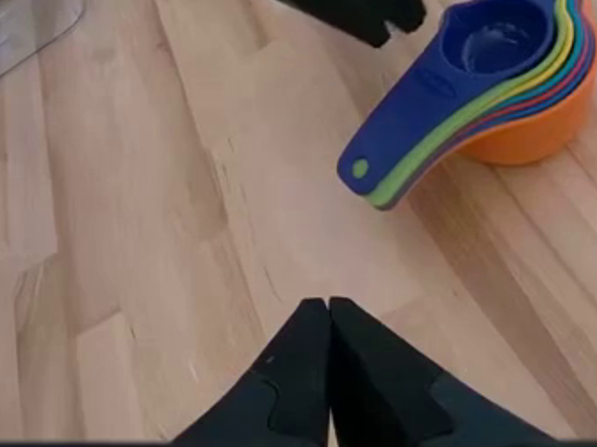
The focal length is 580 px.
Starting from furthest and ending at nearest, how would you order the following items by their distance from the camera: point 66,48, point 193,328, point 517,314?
point 66,48
point 193,328
point 517,314

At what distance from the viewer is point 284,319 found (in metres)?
0.346

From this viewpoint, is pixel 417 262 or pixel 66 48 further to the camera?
pixel 66 48

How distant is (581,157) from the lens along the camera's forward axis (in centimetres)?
32.1

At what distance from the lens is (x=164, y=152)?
44.8 cm

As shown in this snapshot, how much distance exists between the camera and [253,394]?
0.069m

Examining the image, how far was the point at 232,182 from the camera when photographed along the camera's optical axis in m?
0.408

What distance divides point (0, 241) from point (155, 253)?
0.166 metres

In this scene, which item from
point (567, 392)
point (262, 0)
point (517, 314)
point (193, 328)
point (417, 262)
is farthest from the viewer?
point (262, 0)

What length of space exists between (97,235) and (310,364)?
391 millimetres

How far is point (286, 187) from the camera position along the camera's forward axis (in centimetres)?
38.8

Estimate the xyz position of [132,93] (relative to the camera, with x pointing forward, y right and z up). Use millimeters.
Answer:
(495, -143, 112)

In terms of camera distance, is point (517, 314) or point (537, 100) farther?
point (517, 314)

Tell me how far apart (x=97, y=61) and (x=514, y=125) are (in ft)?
1.317

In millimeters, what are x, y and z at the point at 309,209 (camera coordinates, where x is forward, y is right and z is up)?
(374, 6, 9)

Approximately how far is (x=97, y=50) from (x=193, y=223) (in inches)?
9.70

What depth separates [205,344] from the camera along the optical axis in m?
0.359

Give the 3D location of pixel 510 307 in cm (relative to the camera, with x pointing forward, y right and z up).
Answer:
(30.1, 10.8, -4.3)

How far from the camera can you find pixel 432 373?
0.076 meters

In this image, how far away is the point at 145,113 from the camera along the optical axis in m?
0.478

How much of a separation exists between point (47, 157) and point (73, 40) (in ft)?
0.463

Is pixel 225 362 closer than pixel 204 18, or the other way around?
pixel 225 362

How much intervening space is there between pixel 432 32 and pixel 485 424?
0.376 metres
